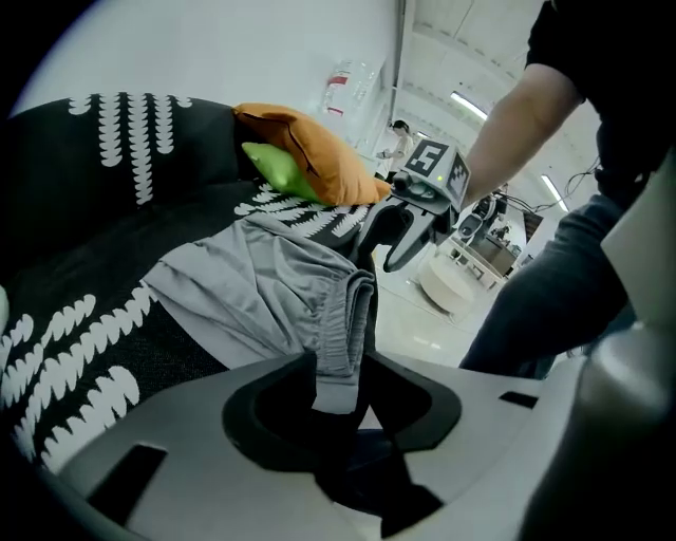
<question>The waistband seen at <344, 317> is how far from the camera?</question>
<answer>6.9 in</answer>
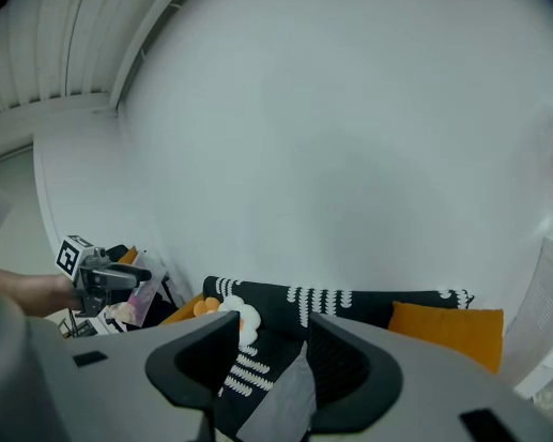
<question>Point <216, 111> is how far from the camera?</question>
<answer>27.1 in</answer>
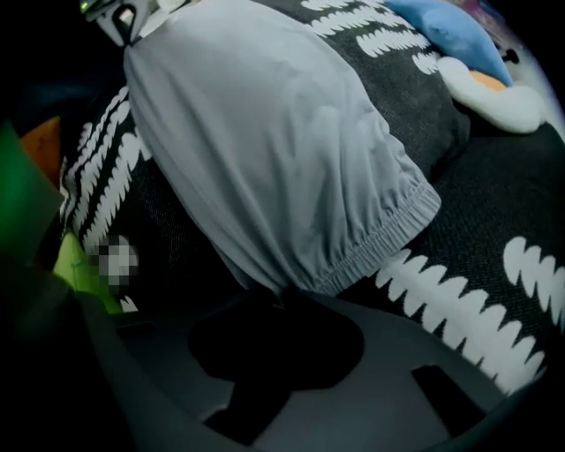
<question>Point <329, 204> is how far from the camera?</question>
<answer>4.2 in</answer>
